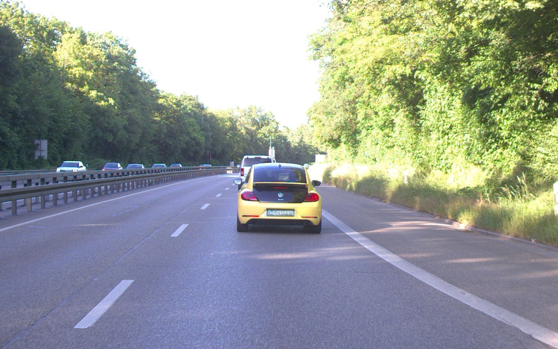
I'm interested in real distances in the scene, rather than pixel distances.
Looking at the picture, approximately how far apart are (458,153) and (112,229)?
88.1 feet

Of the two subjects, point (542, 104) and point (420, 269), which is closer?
point (420, 269)

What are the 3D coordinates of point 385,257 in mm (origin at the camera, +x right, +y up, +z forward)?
(1699, -1311, 17535)

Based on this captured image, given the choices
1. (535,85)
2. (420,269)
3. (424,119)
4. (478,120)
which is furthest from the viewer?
(424,119)

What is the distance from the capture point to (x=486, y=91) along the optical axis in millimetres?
39410

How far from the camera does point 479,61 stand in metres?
37.2

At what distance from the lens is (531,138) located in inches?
1450

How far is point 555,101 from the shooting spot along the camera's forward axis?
116 ft

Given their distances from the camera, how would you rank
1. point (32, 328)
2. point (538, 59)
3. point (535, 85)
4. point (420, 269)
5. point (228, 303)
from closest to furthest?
point (32, 328)
point (228, 303)
point (420, 269)
point (538, 59)
point (535, 85)

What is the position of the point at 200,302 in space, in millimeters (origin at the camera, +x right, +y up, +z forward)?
(-835, -1351, 11681)

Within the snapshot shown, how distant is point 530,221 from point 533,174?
12.8 meters

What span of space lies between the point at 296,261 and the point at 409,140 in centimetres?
4805

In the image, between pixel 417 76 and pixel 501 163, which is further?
pixel 417 76

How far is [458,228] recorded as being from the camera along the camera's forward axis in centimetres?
2540

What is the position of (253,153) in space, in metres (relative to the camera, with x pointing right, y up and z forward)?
(-1.20, 0.98, 51.28)

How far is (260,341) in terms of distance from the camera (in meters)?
9.36

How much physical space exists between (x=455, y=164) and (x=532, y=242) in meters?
26.2

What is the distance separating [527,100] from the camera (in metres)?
33.1

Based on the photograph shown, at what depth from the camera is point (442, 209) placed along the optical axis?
32583 millimetres

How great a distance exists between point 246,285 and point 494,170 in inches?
1053

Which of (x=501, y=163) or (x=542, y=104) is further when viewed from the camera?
(x=501, y=163)

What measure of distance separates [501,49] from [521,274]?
64.2ft

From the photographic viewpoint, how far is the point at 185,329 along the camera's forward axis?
988 centimetres
